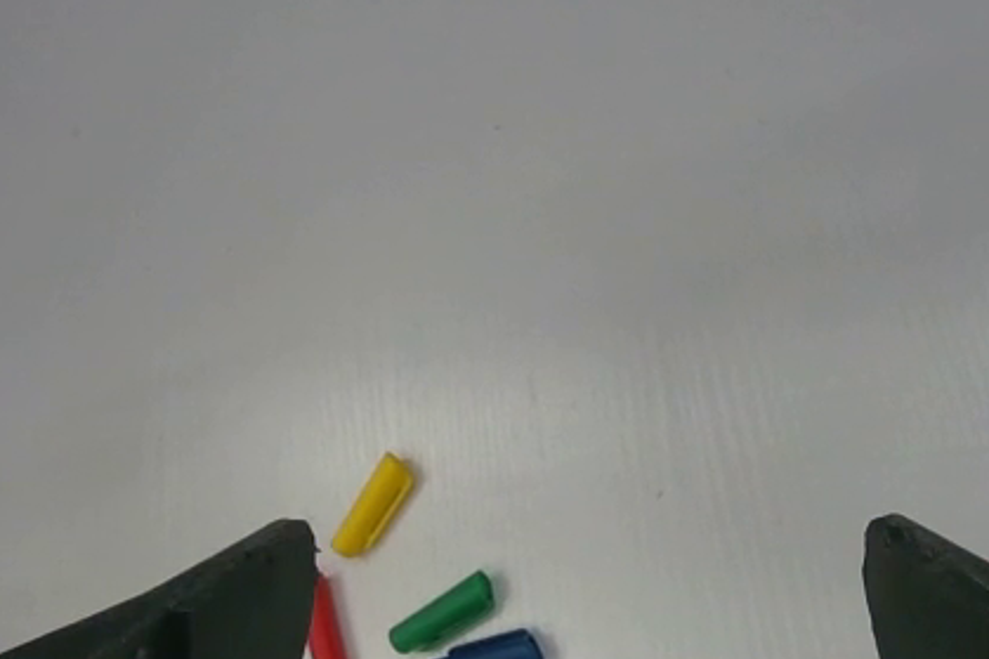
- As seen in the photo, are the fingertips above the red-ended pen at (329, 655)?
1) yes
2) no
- 1)
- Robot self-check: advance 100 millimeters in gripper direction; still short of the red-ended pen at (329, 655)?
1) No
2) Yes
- 1)
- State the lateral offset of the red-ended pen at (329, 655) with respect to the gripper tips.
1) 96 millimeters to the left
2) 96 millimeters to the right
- 1)
